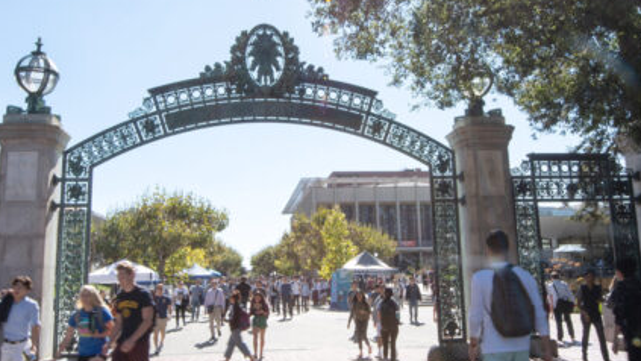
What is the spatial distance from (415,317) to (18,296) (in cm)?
2050

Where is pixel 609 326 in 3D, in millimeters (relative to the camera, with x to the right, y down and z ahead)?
(5411, 2673, 15006)

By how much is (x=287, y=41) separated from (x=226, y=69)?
1192 mm

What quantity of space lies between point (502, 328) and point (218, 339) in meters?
18.2

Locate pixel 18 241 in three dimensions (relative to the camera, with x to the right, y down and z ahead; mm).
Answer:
(-4740, 928, 12312)

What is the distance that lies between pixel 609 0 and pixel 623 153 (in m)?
5.09

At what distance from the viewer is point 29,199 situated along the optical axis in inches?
490

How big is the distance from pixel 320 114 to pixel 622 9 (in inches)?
228

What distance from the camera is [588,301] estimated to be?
42.9ft

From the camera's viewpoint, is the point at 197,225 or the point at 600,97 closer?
the point at 600,97

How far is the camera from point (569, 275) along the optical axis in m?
35.5

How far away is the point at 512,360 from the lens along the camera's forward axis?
18.2 ft

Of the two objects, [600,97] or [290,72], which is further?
[290,72]

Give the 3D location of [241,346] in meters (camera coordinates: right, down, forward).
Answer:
(-1.50, 3.08, 15.13)

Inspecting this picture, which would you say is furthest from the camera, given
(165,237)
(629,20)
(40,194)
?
(165,237)

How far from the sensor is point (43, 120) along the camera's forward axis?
41.3 feet

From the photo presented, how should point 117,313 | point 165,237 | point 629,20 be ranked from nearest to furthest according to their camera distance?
point 117,313
point 629,20
point 165,237

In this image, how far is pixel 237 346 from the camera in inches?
599

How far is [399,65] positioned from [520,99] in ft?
7.95

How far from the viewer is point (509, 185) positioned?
13290mm

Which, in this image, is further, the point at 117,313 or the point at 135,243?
the point at 135,243

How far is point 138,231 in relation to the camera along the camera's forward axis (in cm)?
4774

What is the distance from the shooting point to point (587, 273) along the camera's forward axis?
12.8 m
